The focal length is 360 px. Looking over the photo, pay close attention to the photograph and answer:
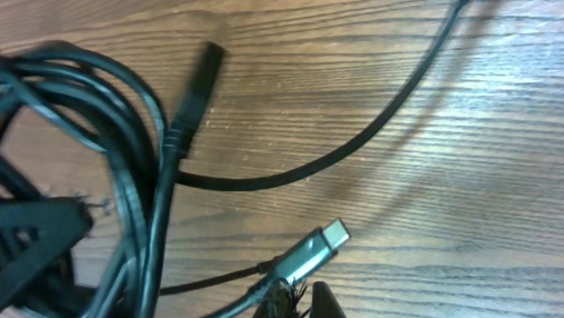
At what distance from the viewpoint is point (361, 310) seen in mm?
241

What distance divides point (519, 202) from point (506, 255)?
0.031 m

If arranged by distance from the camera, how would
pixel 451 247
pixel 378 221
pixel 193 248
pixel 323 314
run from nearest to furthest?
1. pixel 323 314
2. pixel 451 247
3. pixel 378 221
4. pixel 193 248

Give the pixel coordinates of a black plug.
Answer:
[192, 86]

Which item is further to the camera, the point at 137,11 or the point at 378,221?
the point at 137,11

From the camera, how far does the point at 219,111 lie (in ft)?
0.944

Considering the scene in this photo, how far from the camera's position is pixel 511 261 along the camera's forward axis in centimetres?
19.0

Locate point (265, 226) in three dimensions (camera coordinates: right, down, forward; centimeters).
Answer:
(-1.2, 5.1, 27.5)

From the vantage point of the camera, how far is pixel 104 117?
0.134 metres

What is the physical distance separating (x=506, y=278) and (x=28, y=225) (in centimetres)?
23.4

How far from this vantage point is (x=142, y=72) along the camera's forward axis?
0.328 metres

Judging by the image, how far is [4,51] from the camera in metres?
0.449

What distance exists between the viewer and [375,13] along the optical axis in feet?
0.713

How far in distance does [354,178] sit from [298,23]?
111 millimetres

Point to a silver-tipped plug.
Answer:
[320,246]

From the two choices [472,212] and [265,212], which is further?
[265,212]

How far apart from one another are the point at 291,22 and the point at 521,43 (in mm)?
140

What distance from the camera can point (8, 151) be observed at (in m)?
0.472

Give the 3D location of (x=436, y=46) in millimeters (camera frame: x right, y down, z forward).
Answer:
(88, -64, 200)
